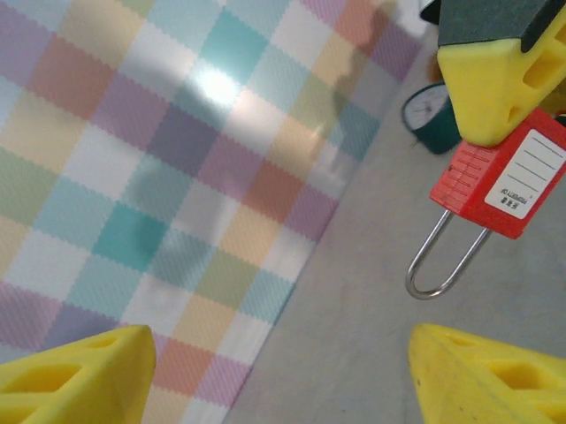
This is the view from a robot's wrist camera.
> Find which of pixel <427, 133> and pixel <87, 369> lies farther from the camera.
Pixel <427, 133>.
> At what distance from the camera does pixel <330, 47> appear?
Approx. 61.9 centimetres.
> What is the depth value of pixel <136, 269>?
Approx. 56.3 centimetres.
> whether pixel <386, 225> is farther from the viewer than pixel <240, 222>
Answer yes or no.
No.
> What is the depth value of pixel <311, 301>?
Approx. 58.0 centimetres.
